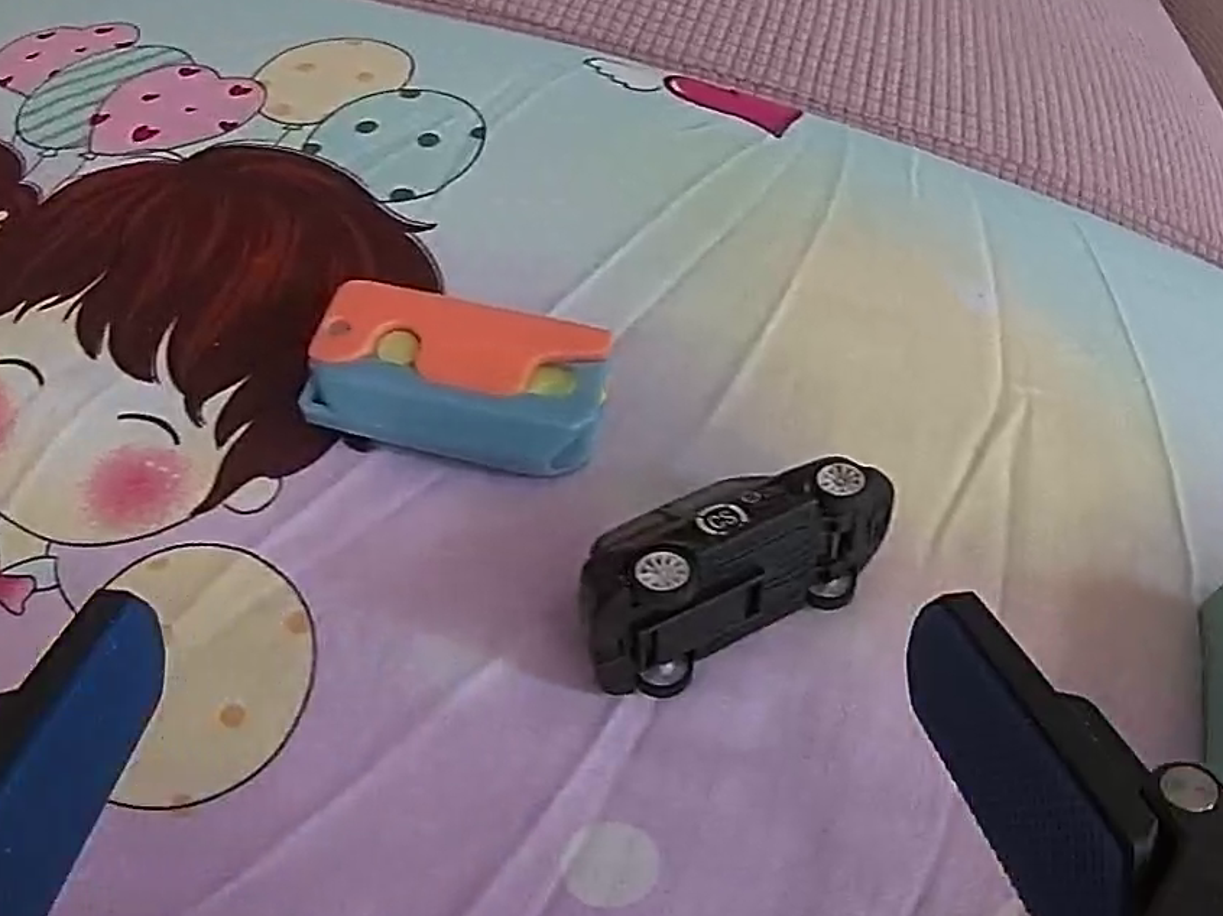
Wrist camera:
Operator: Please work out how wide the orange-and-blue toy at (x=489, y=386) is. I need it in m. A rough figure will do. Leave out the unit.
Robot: 0.04
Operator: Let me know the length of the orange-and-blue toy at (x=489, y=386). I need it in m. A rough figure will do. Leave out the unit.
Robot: 0.07
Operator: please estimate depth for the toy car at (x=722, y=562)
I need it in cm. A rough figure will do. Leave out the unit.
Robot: 16
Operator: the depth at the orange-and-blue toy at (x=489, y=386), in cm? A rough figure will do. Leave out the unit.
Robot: 20
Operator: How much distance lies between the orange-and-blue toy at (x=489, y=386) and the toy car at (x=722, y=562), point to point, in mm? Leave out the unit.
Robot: 67
